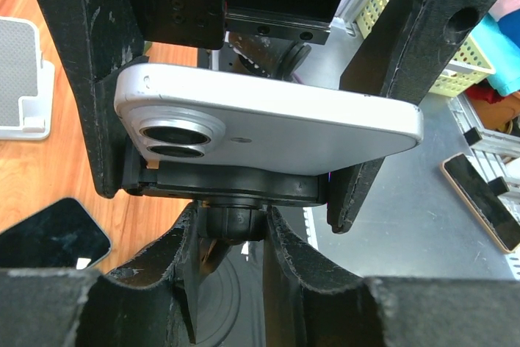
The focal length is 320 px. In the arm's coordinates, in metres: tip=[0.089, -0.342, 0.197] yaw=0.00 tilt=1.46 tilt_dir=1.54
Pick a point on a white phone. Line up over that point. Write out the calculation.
White phone: pixel (204, 117)
Going straight down, the gripper lands at: (234, 210)
Offset right in the picture: about -0.030 m
Offset up in the picture: about -0.020 m, ignoring height (the point only appears above the landing spot because of the viewpoint)
Picture right, in the arm's axes = (cos(yaw), sin(yaw)) = (cos(0.00), sin(0.00)) = (1.000, 0.000)
Picture up, in the arm's axes = (-sin(yaw), cos(yaw)) = (0.000, 1.000)
Move = offset right * picture right + offset up * picture up = -0.030 * (1.000, 0.000) + (-0.020) * (0.000, 1.000) = (-0.030, -0.020) m
New position = tip + move = (0.089, -0.342) + (-0.030, -0.020) = (0.059, -0.362) m
Distance to move = sqrt((-0.030)^2 + (-0.020)^2) = 0.036 m
Lined up before the move (within 0.02 m)? 0.036 >= 0.02, so no
